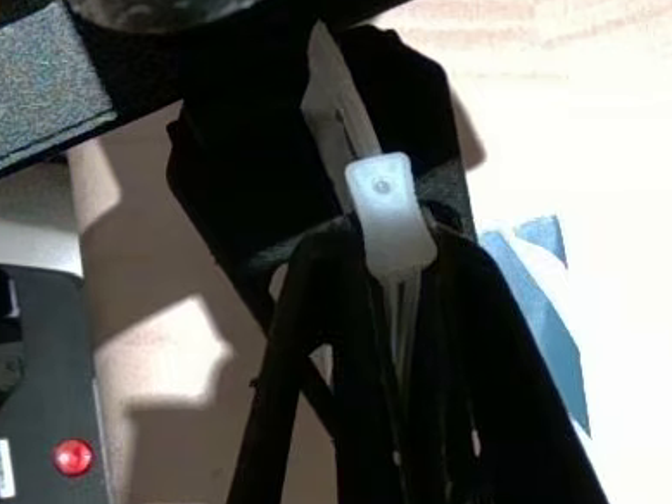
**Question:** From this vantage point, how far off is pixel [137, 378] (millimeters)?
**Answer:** 291 mm

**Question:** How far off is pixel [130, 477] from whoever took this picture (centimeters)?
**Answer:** 28.8 cm

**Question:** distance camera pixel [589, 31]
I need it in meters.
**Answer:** 0.304 m

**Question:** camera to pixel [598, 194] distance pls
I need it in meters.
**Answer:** 0.297 m

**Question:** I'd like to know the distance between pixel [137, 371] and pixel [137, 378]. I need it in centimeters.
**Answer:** 0.2 cm

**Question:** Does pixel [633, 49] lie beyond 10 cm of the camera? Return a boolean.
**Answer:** true

